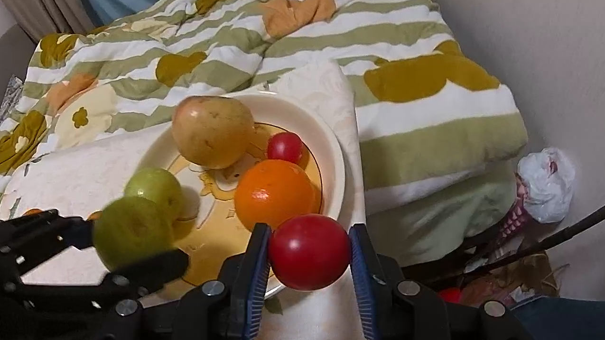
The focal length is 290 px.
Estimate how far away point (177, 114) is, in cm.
22.2
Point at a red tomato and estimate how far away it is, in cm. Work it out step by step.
Pixel: (310, 251)
Endpoints: (303, 214), (317, 290)
Size in pixels = √((317 - 303)² + (290 - 214)²) = 77 px
True size ≈ 3.0 cm
Distance from the camera = focal length · true size / size in pixels = 290 · 3.0 / 77 = 11.3 cm
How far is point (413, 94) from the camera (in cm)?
41.5
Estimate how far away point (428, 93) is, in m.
0.403
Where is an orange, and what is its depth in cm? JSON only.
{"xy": [274, 197], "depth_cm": 18.9}
